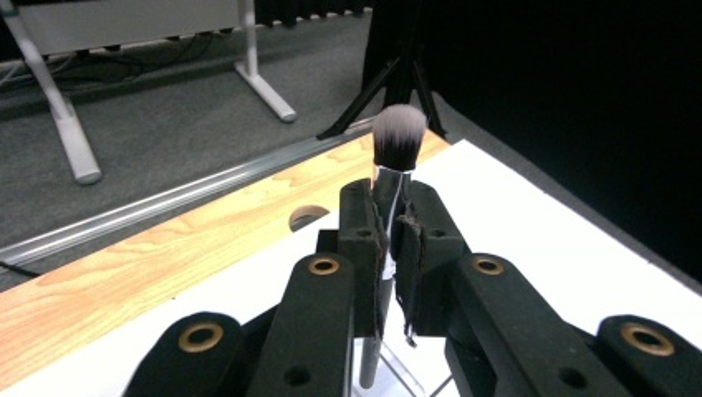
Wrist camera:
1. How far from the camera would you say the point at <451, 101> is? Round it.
around 1.36 m
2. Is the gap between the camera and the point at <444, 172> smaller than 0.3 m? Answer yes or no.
no
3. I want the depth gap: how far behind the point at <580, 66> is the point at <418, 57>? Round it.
around 0.40 m
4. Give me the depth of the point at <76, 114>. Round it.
around 1.36 m
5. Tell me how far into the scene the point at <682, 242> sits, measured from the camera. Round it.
around 0.87 m
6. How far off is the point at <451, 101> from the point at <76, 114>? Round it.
around 1.43 m
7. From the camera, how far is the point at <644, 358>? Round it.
around 0.05 m
